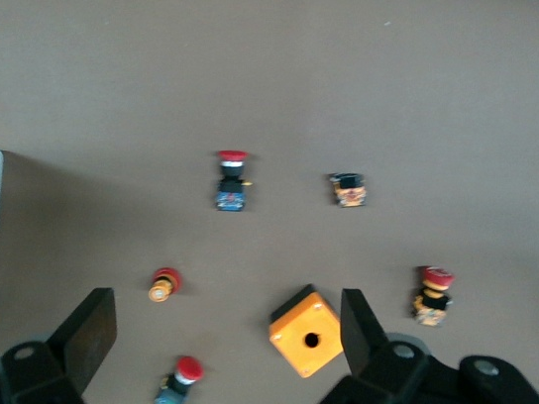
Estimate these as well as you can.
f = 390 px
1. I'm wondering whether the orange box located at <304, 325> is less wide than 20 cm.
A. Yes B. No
A
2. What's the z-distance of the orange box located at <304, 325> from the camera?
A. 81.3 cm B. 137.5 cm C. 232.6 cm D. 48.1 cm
D
